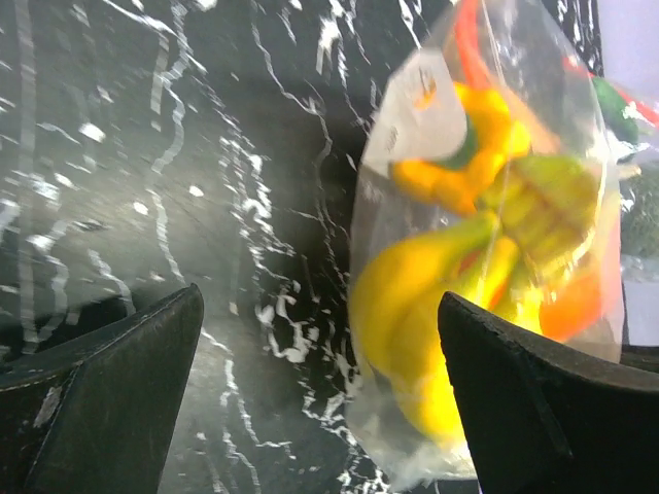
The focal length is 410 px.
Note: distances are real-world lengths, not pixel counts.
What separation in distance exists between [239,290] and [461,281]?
0.108 meters

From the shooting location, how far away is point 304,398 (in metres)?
0.231

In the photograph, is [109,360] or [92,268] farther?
[92,268]

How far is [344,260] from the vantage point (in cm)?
24.9

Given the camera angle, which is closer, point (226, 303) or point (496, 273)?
point (496, 273)

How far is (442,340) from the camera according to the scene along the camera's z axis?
0.470ft

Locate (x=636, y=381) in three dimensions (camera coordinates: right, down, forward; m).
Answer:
(0.055, 0.023, 0.069)

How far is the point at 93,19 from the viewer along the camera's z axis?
166mm

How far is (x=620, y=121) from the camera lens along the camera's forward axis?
43.4 cm

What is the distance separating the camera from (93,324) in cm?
16.7

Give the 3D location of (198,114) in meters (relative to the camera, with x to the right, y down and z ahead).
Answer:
(-0.060, -0.065, 0.194)

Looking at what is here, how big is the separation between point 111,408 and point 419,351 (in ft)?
0.393

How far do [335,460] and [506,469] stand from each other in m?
0.174

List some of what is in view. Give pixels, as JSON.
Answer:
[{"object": "bag", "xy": [412, 103]}, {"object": "pepper", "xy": [463, 154]}]

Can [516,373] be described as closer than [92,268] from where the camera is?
Yes

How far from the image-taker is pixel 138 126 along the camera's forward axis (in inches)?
6.99

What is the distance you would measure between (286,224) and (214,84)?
8.0 centimetres

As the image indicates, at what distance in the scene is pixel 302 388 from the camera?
0.230 m
